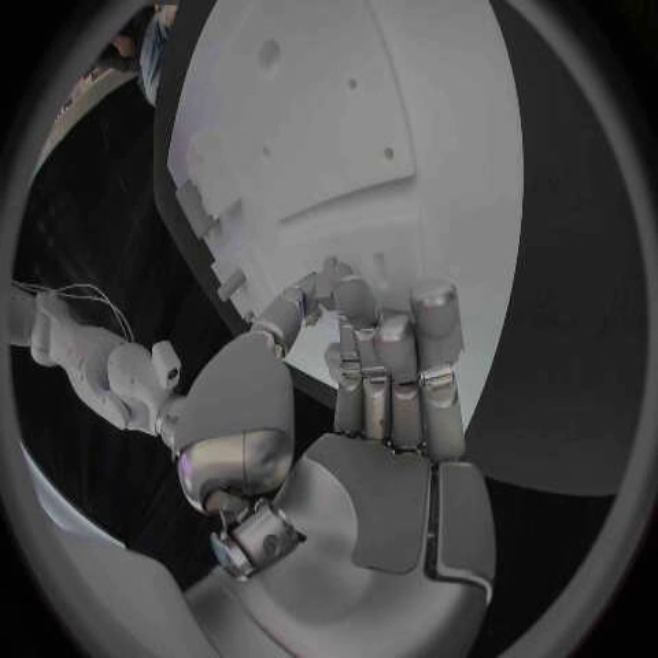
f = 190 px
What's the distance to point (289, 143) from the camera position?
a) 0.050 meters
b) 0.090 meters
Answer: b)
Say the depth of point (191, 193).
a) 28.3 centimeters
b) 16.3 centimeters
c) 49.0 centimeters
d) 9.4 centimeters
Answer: b)
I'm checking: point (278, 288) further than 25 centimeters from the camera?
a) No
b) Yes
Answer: a)
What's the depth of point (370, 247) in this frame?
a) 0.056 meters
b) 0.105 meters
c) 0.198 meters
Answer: b)
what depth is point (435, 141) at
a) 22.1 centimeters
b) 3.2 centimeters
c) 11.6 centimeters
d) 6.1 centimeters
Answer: d)
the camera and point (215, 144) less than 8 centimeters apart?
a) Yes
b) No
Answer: b)
